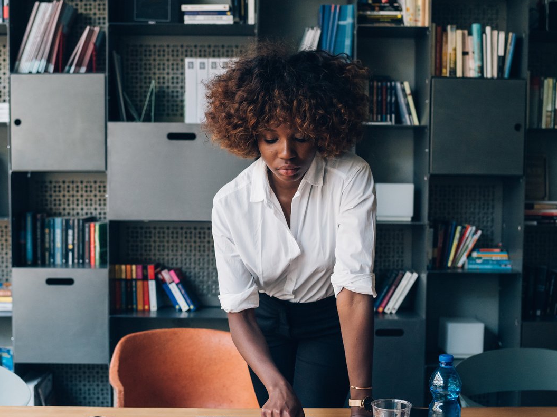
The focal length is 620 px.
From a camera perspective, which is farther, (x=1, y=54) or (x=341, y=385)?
(x=1, y=54)

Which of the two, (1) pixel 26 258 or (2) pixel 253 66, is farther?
(1) pixel 26 258

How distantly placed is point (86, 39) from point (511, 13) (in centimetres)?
208

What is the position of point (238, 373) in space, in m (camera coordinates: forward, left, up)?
(1.76, 0.12, -0.48)

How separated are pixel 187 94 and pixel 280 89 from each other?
151 centimetres

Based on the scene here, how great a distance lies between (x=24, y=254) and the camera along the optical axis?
9.76 ft

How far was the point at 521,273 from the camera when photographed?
9.90ft

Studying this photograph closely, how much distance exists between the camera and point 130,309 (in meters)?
2.98

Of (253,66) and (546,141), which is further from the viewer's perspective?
(546,141)

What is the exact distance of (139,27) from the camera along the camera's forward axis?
2.90 m

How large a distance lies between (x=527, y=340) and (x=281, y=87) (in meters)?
2.12

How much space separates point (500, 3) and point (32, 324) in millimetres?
2809

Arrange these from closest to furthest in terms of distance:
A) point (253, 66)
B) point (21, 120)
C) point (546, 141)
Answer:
1. point (253, 66)
2. point (21, 120)
3. point (546, 141)

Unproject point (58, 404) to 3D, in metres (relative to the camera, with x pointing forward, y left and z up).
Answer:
(3.14, 1.15, -1.03)

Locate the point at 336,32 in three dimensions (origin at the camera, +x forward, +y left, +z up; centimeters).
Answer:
(294, -26, 81)

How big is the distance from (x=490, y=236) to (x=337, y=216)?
1.98m

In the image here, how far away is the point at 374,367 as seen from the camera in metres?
2.92

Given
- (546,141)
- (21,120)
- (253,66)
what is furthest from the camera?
(546,141)

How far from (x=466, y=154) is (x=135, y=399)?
6.30 ft

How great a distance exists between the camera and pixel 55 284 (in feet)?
9.37

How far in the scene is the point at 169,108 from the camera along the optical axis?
318 centimetres

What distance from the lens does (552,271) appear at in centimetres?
310

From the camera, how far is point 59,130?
283 cm
